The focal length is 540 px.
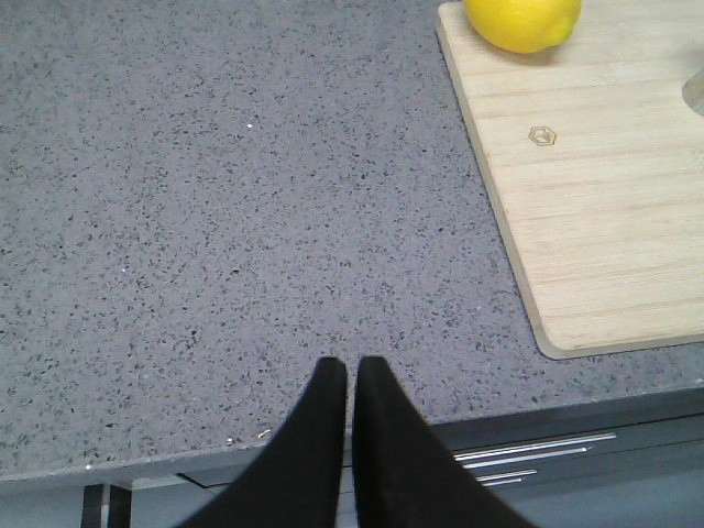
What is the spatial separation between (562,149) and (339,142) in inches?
5.63

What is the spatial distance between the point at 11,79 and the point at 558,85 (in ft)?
1.259

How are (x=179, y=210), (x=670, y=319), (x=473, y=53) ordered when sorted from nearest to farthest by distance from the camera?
(x=670, y=319) < (x=179, y=210) < (x=473, y=53)

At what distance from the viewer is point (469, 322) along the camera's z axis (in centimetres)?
30.2

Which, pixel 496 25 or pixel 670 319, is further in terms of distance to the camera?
pixel 496 25

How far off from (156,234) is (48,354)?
86 millimetres

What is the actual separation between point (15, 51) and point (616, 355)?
0.455 m

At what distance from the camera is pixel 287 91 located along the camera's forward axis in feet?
1.278

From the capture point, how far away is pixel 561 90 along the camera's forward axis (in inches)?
14.48

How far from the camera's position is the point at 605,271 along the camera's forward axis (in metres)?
0.299

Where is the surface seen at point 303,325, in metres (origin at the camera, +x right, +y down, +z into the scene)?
(-0.027, 0.046, 0.299)

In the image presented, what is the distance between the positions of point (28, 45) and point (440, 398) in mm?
389

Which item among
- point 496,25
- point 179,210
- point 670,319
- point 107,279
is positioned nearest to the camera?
point 670,319

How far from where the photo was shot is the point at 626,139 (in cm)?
34.9

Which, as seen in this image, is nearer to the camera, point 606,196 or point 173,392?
point 173,392

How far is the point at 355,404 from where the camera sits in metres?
0.104

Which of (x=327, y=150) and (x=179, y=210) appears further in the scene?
(x=327, y=150)

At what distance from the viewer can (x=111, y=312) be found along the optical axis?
0.988ft

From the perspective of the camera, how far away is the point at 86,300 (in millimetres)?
305

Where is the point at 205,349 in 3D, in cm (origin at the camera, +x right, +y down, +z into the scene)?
(-7.9, 5.7, 29.1)

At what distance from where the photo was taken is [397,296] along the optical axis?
0.309 metres

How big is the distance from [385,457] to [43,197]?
33.4 centimetres

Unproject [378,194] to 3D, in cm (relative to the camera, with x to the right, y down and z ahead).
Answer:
(1.7, -3.1, 34.5)
